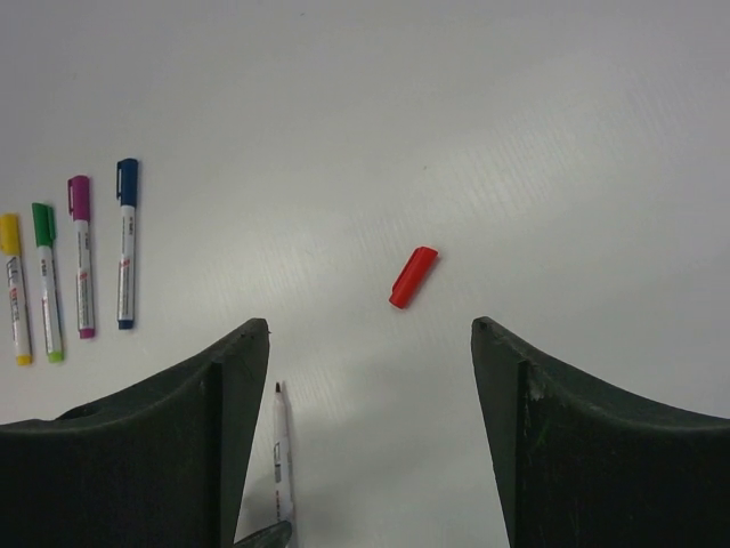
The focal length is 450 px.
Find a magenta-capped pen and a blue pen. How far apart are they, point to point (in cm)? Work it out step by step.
Magenta-capped pen: at (80, 185), depth ≈ 37.9 cm
Blue pen: at (128, 168), depth ≈ 36.4 cm
Difference across the image ≈ 5.1 cm
Depth difference = 37.9 - 36.4 = 1.5 cm
Total distance = sqrt(difference across the image^2 + depth difference^2) = sqrt(5.1^2 + 1.5^2) = 5.3 cm
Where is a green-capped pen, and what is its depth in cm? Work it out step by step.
Pixel: (43, 219)
Opposite edges: (42, 205), (57, 362)
Size in the image = sqrt((57 - 42)^2 + (362 - 205)^2) = 158 px
Real size ≈ 13.9 cm
Distance = focal length * real size / size in the image = 450 * 13.9 / 158 = 39.6 cm
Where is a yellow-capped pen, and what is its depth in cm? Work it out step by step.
Pixel: (8, 222)
Opposite edges: (7, 213), (22, 365)
Size in the image = sqrt((22 - 7)^2 + (365 - 213)^2) = 153 px
Real size ≈ 13.9 cm
Distance = focal length * real size / size in the image = 450 * 13.9 / 153 = 40.9 cm
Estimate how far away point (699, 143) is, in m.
0.242
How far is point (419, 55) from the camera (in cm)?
30.4
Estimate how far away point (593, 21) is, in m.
0.269
